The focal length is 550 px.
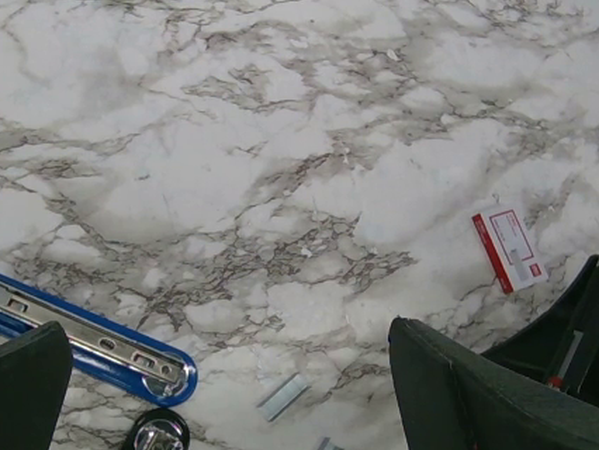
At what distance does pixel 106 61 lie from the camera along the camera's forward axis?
400mm

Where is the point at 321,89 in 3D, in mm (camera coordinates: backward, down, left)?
(-459, -109, -17)

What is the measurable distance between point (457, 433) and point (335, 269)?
305 millimetres

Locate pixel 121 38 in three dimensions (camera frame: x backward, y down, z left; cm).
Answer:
(-41.1, -13.9, 13.3)

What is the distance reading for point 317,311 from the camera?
1.286 feet

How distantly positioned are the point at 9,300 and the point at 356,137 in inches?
11.20

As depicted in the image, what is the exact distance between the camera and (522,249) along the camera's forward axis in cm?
46.0

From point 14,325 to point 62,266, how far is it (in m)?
0.051

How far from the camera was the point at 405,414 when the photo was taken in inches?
5.38

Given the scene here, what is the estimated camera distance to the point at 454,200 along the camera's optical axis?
46.8 centimetres

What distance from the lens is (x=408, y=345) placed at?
134mm

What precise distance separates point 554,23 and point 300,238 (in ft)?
1.237

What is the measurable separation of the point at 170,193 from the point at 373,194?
158 mm

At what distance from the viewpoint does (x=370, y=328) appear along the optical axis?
0.402 m

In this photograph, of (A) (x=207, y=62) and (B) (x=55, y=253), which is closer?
(B) (x=55, y=253)

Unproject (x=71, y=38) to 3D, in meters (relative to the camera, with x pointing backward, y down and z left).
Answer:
(-0.396, -0.135, 0.166)

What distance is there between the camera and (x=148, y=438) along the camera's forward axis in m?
0.314

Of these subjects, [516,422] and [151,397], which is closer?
[516,422]

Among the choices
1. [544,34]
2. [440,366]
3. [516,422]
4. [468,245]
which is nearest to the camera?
[516,422]

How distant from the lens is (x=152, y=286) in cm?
35.7

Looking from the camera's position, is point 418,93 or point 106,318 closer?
point 106,318

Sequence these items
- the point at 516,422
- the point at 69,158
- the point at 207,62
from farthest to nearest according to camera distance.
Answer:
the point at 207,62 > the point at 69,158 > the point at 516,422

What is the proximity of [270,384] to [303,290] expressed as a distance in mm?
71
